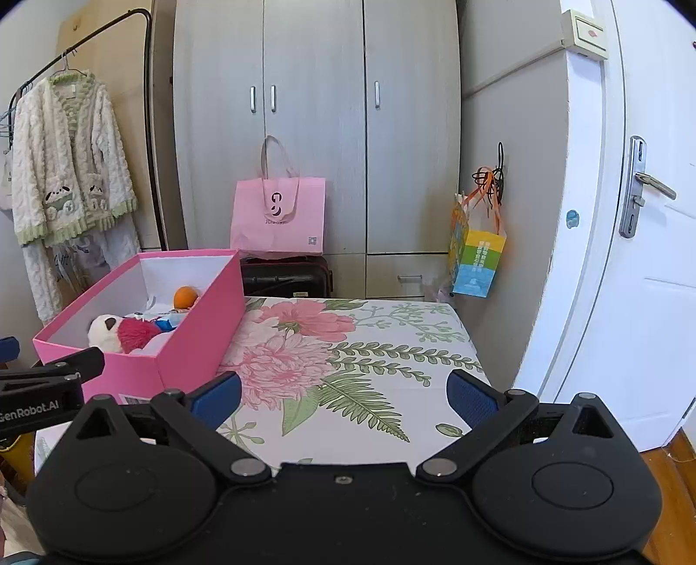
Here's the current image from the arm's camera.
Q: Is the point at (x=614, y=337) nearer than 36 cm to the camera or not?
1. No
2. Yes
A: 1.
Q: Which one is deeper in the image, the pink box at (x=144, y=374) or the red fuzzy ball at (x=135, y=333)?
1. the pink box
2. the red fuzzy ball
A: 2.
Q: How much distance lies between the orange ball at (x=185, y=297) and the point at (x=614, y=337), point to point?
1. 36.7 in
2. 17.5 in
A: 1.
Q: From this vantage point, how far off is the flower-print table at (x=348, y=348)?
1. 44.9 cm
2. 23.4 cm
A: 1.
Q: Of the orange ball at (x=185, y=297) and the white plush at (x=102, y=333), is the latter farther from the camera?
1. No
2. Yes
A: 1.
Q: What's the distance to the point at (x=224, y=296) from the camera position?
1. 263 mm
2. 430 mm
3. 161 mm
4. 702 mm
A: 2.
